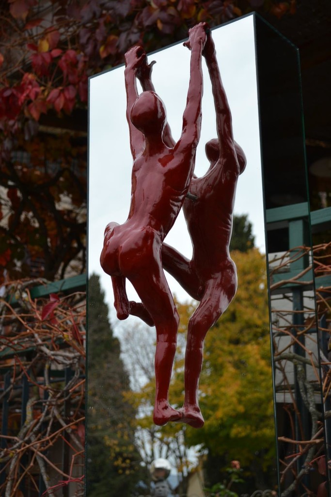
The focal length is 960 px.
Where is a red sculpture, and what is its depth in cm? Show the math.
Location: (163, 211)
Edge pixels: (172, 420), (196, 26)
Apparent size = sqrt((196 - 172)^2 + (420 - 26)^2) = 395 px
Real size ≈ 97.9 cm
Depth = focal length * real size / apparent size = 960 * 97.9 / 395 = 237.9 cm
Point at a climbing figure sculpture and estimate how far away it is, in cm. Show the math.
Location: (153, 210)
Edge pixels: (153, 419), (195, 25)
Apparent size = sqrt((195 - 153)^2 + (419 - 25)^2) = 396 px
Real size ≈ 96.1 cm
Depth = focal length * real size / apparent size = 960 * 96.1 / 396 = 233.0 cm
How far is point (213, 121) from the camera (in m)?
2.565
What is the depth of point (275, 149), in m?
2.568
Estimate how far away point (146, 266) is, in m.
2.271
